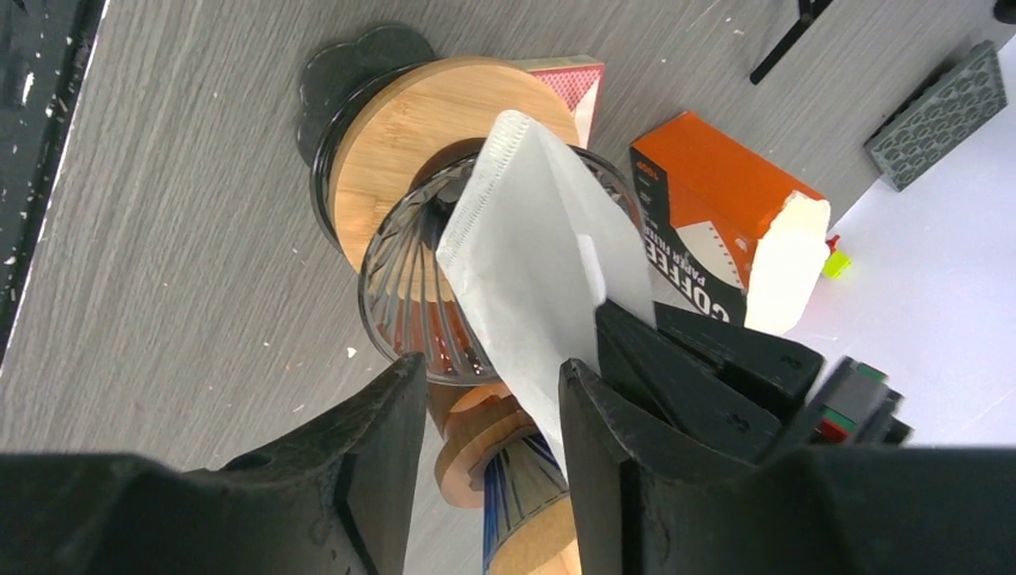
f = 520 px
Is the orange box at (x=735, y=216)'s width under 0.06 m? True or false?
False.
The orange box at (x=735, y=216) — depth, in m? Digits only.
0.323
